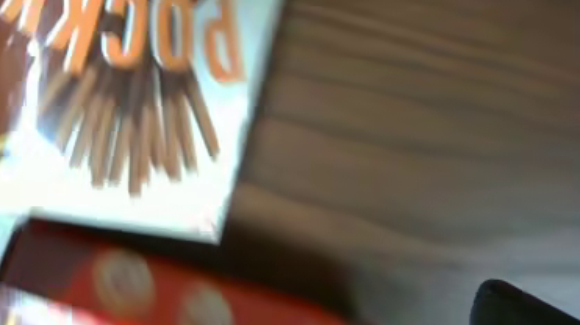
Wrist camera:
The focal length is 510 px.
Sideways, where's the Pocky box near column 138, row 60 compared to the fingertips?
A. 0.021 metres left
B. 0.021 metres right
A
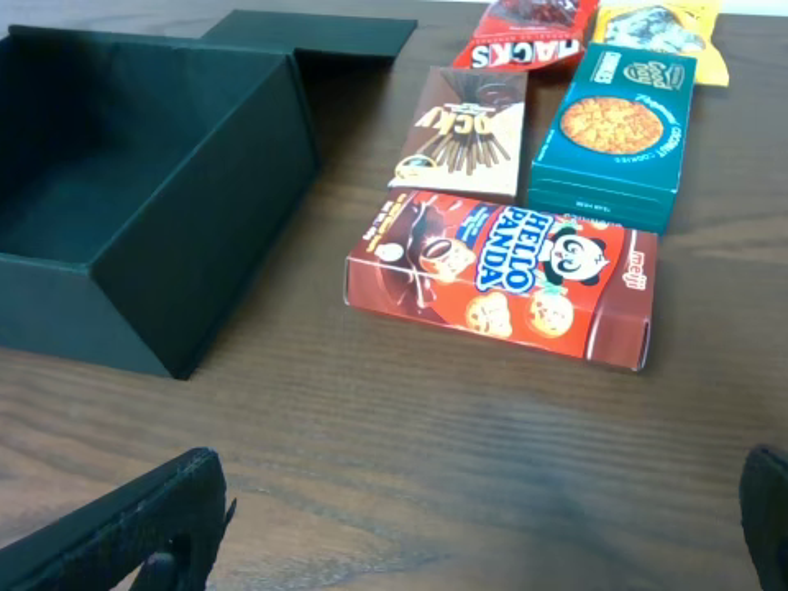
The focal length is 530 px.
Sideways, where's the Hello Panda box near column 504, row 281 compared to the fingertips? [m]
0.013 metres right
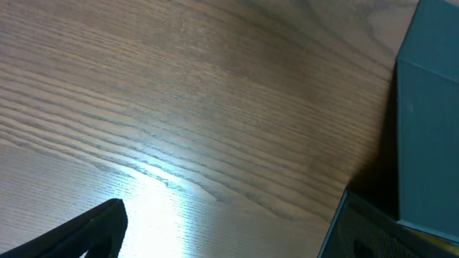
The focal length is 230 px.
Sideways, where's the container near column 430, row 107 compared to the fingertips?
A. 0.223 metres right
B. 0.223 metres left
A
